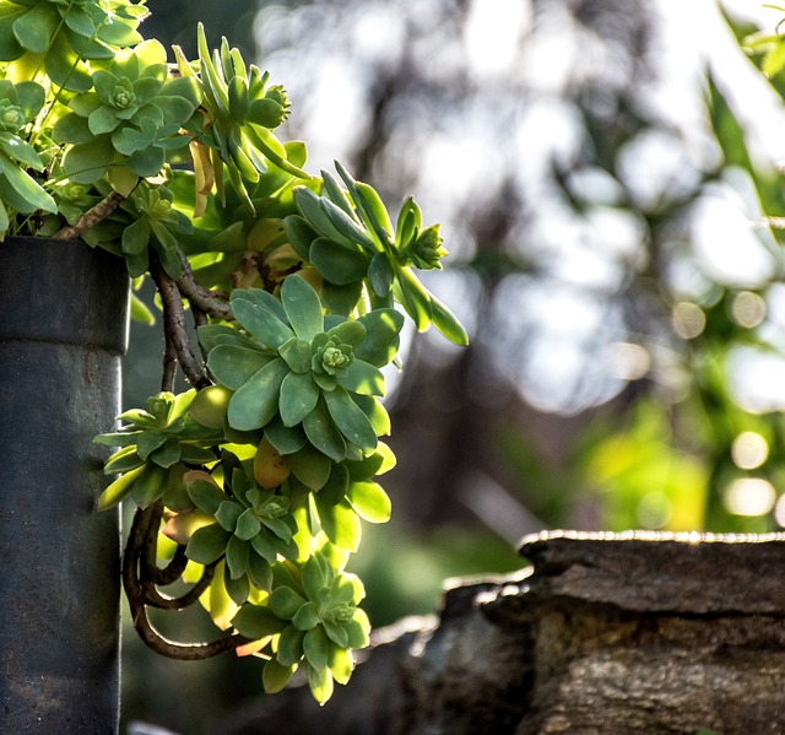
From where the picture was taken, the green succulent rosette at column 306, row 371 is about 0.72 m away.
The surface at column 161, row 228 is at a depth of 0.78 m.
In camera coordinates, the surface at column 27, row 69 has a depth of 0.75 m.
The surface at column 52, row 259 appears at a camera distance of 0.77 m.
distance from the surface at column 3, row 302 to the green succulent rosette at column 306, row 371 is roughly 0.17 m
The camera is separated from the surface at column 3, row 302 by 0.77 m.
